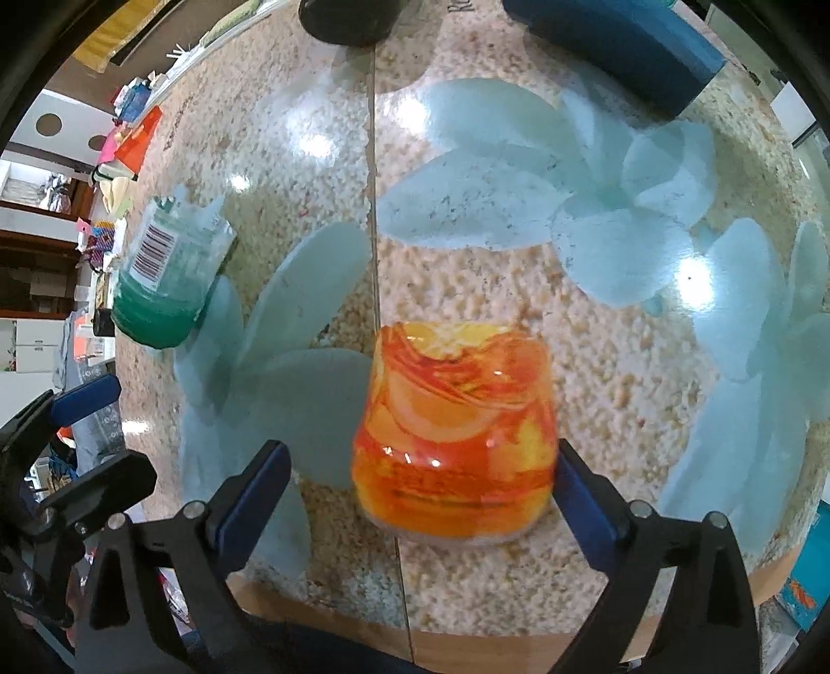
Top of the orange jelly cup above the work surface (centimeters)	6.3
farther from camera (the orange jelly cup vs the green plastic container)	green plastic container
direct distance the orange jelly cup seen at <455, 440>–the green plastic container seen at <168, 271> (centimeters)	15.9
